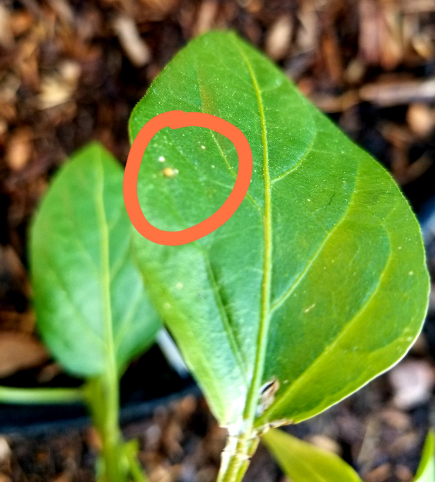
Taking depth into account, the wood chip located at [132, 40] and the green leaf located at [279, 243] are 11cm apart.
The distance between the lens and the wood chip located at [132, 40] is 21cm.
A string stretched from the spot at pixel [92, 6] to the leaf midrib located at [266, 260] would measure 12cm.
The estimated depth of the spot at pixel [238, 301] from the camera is 13cm.
